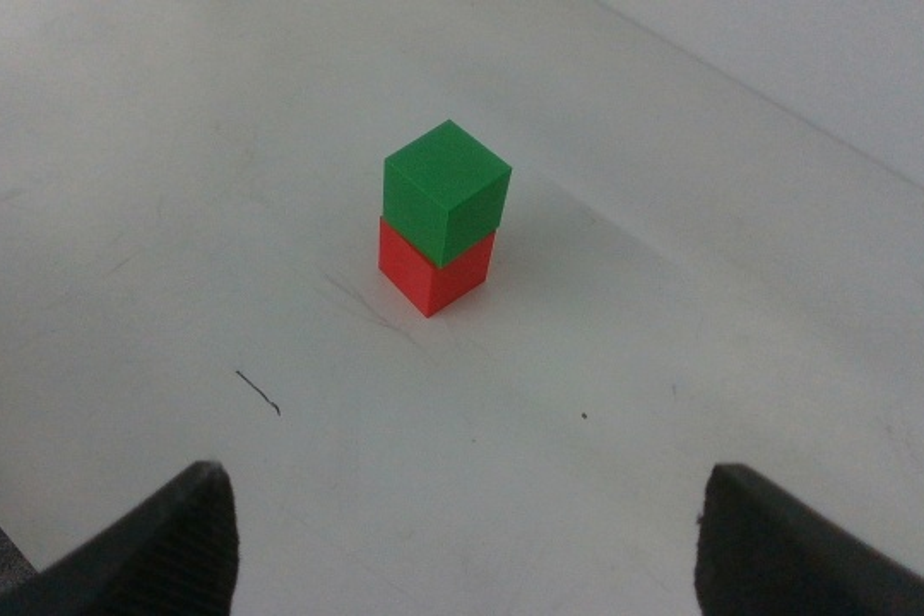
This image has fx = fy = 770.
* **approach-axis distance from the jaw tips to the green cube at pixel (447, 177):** 308 millimetres
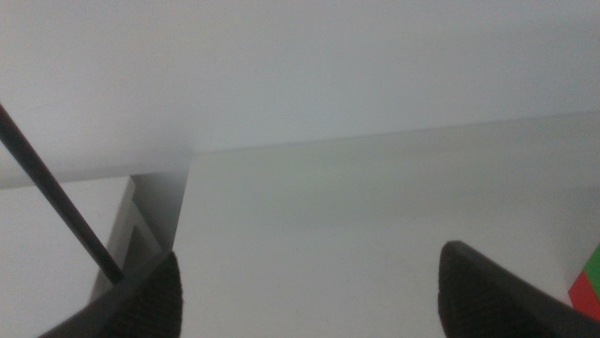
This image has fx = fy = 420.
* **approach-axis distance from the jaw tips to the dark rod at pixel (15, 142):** 274 millimetres
